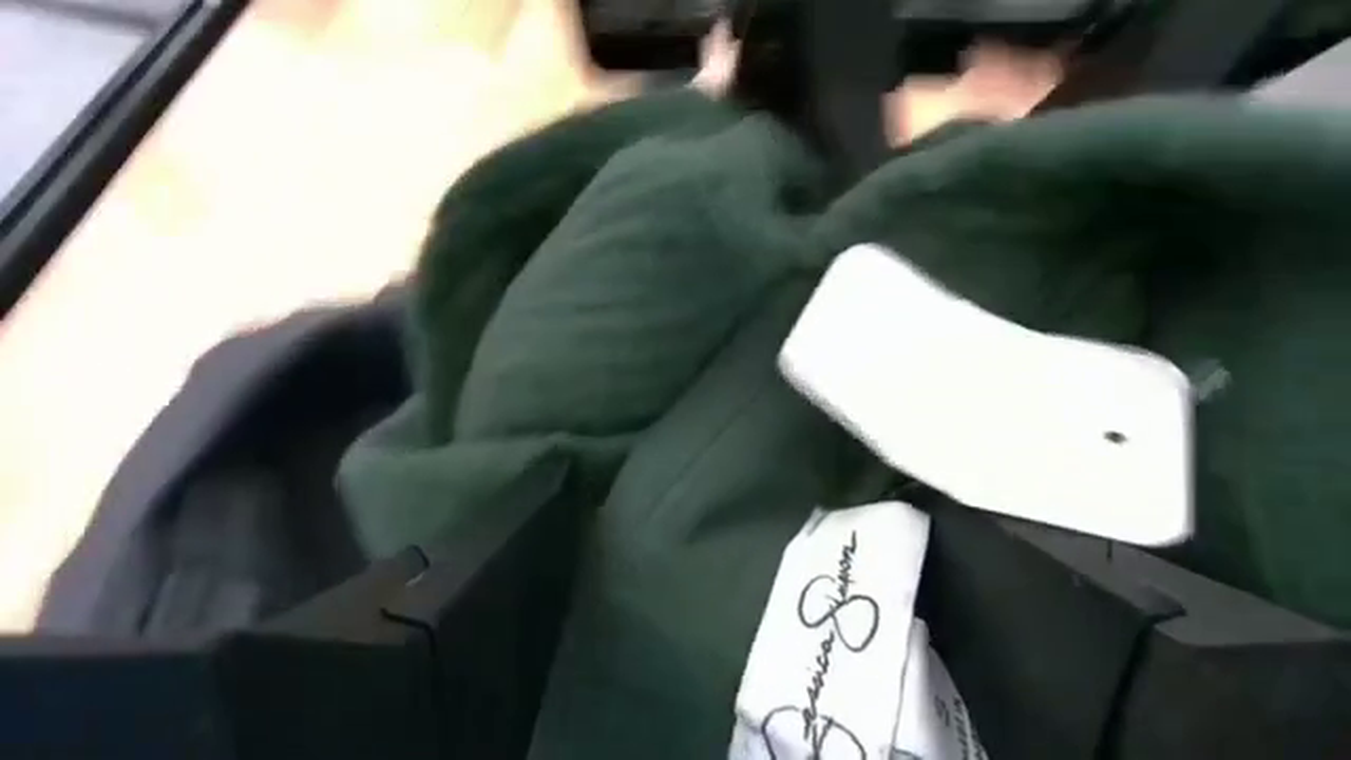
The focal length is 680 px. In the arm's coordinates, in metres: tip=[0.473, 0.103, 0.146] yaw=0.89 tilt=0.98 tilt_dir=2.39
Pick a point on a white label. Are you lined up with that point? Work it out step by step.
White label: pixel (991, 414)
Where the gripper would land if lowered vertically: (739, 495)
Gap right in the picture ≈ 0.028 m
Gap up in the picture ≈ 0.001 m
Picture right, in the arm's axes = (cos(yaw), sin(yaw)) = (cos(0.89), sin(0.89)) = (0.629, 0.777)
Picture up, in the arm's axes = (-sin(yaw), cos(yaw)) = (-0.777, 0.629)
Move = gap right × picture right + gap up × picture up = 0.028 × (0.629, 0.777) + 0.001 × (-0.777, 0.629) = (0.017, 0.022) m
Target = tip + move = (0.473, 0.103) + (0.017, 0.022) = (0.490, 0.125) m
Distance to move = √(0.017² + 0.022²) = 0.028 m
Lined up (within 0.02 m)? 0.028 ≥ 0.02, so no
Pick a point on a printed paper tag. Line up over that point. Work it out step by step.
Printed paper tag: pixel (834, 634)
Where the gripper would land if lowered vertically: (739, 495)
Gap right in the picture ≈ 0.008 m
Gap up in the picture ≈ -0.024 m
Picture right, in the arm's axes = (cos(yaw), sin(yaw)) = (cos(0.89), sin(0.89)) = (0.629, 0.777)
Picture up, in the arm's axes = (-sin(yaw), cos(yaw)) = (-0.777, 0.629)
Move = gap right × picture right + gap up × picture up = 0.008 × (0.629, 0.777) + (-0.024) × (-0.777, 0.629) = (0.024, -0.009) m
Target = tip + move = (0.473, 0.103) + (0.024, -0.009) = (0.497, 0.094) m
Distance to move = √(0.024² + (-0.009)²) = 0.026 m
Lined up to begin with (within 0.02 m)? 0.026 ≥ 0.02, so no
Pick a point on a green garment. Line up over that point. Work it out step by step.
Green garment: pixel (676, 571)
Where the gripper would land if lowered vertically: (739, 495)
Gap right in the picture ≈ -0.011 m
Gap up in the picture ≈ -0.015 m
Picture right, in the arm's axes = (cos(yaw), sin(yaw)) = (cos(0.89), sin(0.89)) = (0.629, 0.777)
Picture up, in the arm's axes = (-sin(yaw), cos(yaw)) = (-0.777, 0.629)
Move = gap right × picture right + gap up × picture up = -0.011 × (0.629, 0.777) + (-0.015) × (-0.777, 0.629) = (0.005, -0.018) m
Target = tip + move = (0.473, 0.103) + (0.005, -0.018) = (0.478, 0.085) m
Distance to move = √(0.005² + (-0.018)²) = 0.019 m
Lined up to begin with (within 0.02 m)? 0.019 < 0.02, so yes
